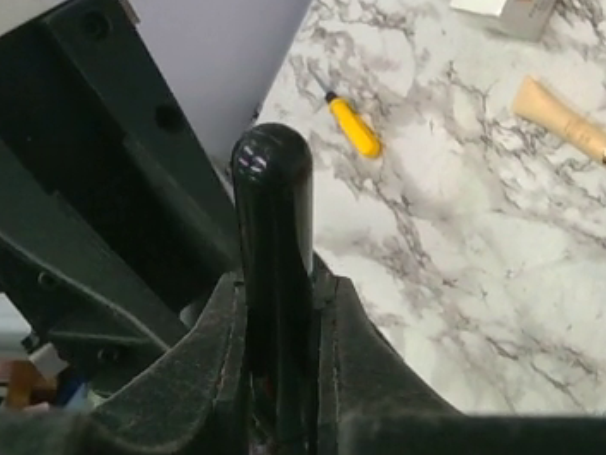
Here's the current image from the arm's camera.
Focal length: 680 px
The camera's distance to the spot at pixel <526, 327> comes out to 46 cm.
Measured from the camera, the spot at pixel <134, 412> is 8 cm away.
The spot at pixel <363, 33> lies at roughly 66 cm from the camera.
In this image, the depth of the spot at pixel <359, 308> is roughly 12 cm.
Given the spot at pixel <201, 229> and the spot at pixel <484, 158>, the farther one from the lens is the spot at pixel <484, 158>.
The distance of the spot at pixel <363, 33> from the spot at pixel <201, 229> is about 53 cm.
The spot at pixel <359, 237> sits 62 cm from the camera.
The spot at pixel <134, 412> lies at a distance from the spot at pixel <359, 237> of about 54 cm.
